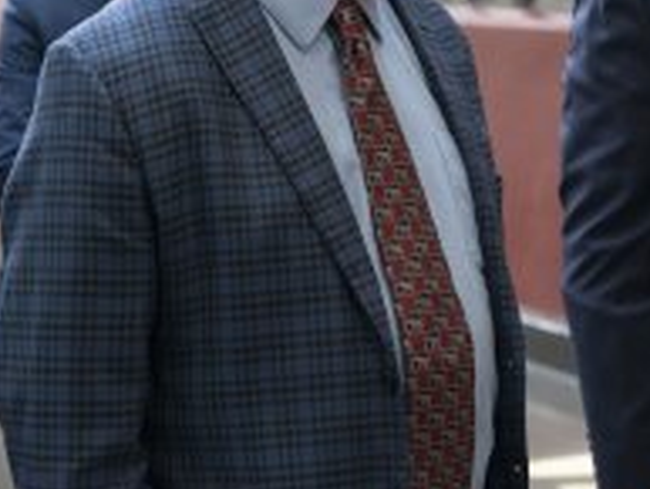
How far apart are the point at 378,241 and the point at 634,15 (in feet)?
2.66

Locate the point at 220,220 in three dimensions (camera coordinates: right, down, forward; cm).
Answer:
(-10, -2, 193)

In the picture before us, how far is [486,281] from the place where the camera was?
213 cm

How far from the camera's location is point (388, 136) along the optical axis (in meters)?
2.05

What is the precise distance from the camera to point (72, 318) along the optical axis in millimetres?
1900

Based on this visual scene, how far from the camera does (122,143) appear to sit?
74.7 inches

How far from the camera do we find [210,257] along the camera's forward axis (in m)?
1.94

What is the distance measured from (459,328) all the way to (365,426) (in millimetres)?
155

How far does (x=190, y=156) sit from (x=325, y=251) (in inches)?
6.4

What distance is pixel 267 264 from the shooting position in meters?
1.94

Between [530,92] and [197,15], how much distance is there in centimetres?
552

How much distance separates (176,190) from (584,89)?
38.1 inches

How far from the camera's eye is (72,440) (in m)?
1.90

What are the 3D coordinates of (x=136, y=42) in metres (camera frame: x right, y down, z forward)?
(-0.19, -0.20, 1.95)

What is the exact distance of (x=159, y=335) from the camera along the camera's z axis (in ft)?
6.49

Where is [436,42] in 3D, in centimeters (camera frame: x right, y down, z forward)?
(13, -23, 222)

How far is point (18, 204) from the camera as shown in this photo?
1.94 m
